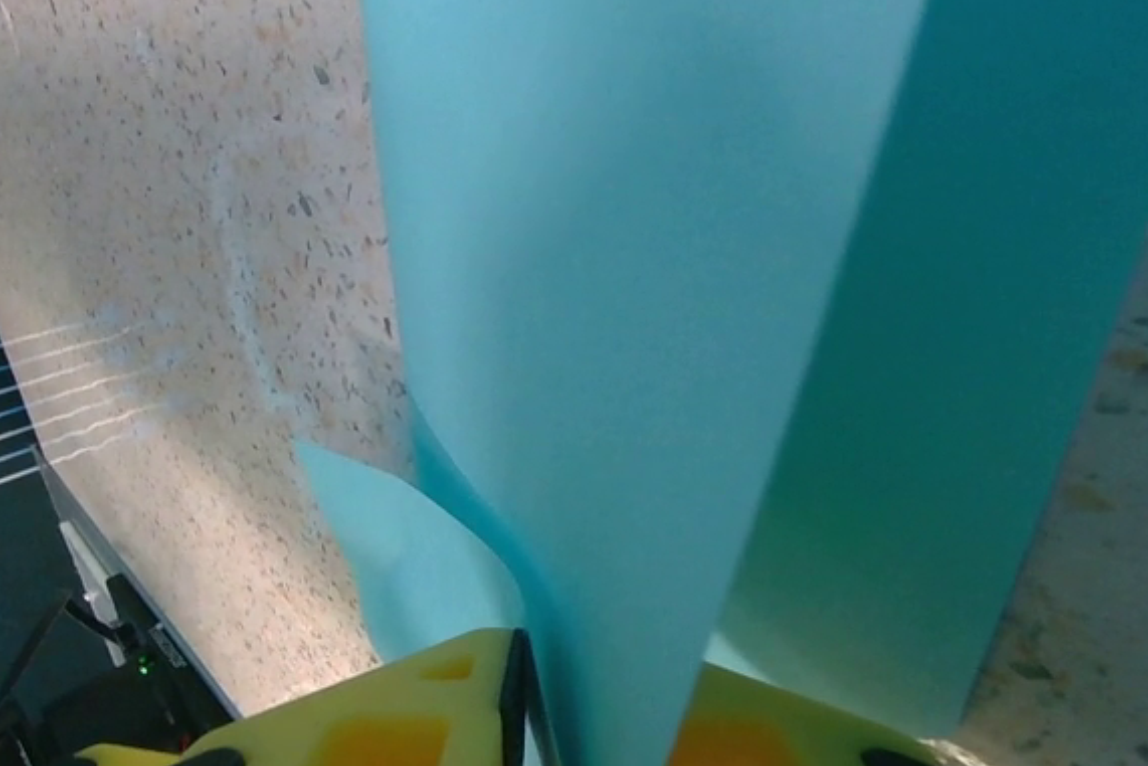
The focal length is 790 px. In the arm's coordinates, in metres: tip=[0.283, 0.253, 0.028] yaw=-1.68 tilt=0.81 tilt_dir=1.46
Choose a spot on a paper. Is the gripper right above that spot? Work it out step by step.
Paper: at (654, 246)
Going straight down, the gripper lands at: (547, 666)
Offset right in the image ≈ -0.003 m
Offset up in the image ≈ 0.047 m
Image right, in the arm's axes = (cos(yaw), sin(yaw)) = (cos(-1.68), sin(-1.68)) = (-0.109, -0.994)
Image up, in the arm's axes = (-sin(yaw), cos(yaw)) = (0.994, -0.109)
Move = offset right * image right + offset up * image up = -0.003 * (-0.109, -0.994) + 0.047 * (0.994, -0.109) = (0.047, -0.002) m
Target = tip + move = (0.283, 0.253) + (0.047, -0.002) = (0.330, 0.251) m
Length of the move = sqrt(0.047^2 + (-0.002)^2) = 0.047 m
Lined up (within 0.02 m)? 0.047 >= 0.02, so no
